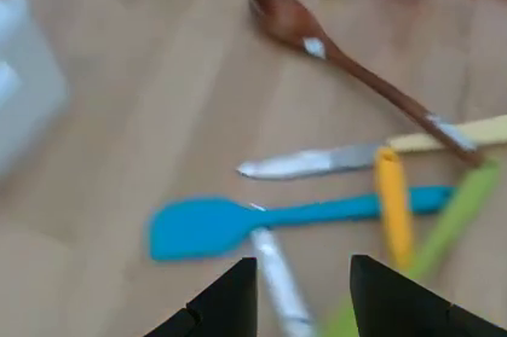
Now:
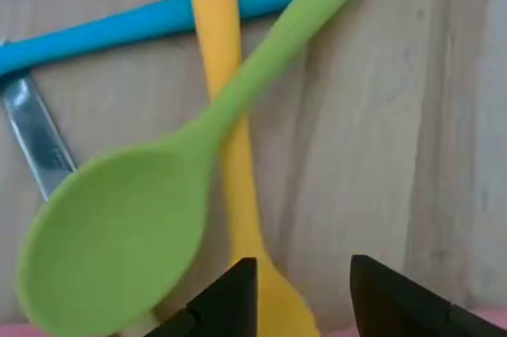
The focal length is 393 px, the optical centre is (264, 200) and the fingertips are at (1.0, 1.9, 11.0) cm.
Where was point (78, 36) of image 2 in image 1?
[302, 212]
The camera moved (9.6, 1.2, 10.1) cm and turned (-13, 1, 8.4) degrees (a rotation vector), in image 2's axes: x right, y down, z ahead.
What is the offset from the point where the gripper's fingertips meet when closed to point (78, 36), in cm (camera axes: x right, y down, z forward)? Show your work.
In image 1: (302, 212)
Lens distortion: small
Corrected for the turn = (302, 212) rotated by (13, -1, -8.4) degrees = (291, 117)
Parallax in x = 291 - 78 = 213 px
Pixels from centre = 291 - 264 = 27 px
Depth = (focal length × move right - pixels from centre × move ahead) / parallax = (393 × 9.6 - 27 × 10.1) / 213 = (3772.8 - 272.7) / 213 = 3500.1 / 213 = 16.4 cm
Right of the camera = (x - centre x) × depth / focal length = (78 - 264) × 16.4 / 393 = -7.8 cm
Down from the camera = (y - centre y) × depth / focal length = (36 - 200) × 16.4 / 393 = -6.8 cm
Offset = (right, down, depth) - fingertips = (-7.8, -6.8, 16.4) - (1.0, 1.9, 11.0) = (-8.8, -8.7, 5.4) cm
Is that point where the fingertips would close? no
